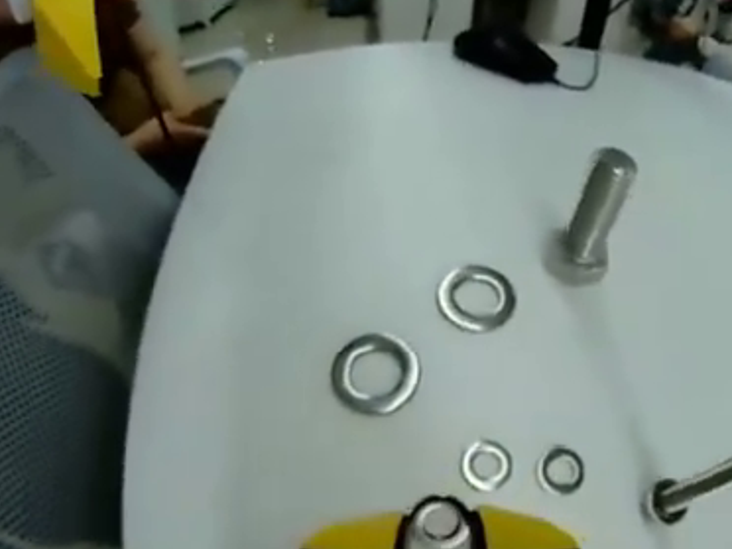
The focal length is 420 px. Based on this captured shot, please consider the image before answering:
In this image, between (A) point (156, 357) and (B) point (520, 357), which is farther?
(A) point (156, 357)

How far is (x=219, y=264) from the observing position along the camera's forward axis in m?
0.219

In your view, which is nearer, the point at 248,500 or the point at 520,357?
the point at 248,500

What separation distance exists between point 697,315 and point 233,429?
0.762ft

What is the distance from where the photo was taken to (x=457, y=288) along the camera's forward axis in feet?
0.627

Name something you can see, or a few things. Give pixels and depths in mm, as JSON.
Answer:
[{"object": "small bolt", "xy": [705, 483], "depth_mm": 86}, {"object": "large bolt", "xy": [591, 211], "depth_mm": 160}]

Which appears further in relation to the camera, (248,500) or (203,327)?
(203,327)

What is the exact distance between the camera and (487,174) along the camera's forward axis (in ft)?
0.811

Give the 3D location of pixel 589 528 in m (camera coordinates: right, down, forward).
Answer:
(0.080, 0.091, 0.115)

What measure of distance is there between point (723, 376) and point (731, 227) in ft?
0.436

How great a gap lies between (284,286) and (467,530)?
139 mm

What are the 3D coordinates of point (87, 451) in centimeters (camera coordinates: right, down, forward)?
(-14.4, 8.1, 16.1)

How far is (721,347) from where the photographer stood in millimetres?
153

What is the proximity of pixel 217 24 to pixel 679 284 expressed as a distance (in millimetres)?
4941

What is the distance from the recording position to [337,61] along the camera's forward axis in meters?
0.394

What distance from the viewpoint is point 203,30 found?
3737 mm

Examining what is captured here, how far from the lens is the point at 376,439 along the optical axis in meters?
0.150

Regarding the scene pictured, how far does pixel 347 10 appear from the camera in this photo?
3199 millimetres
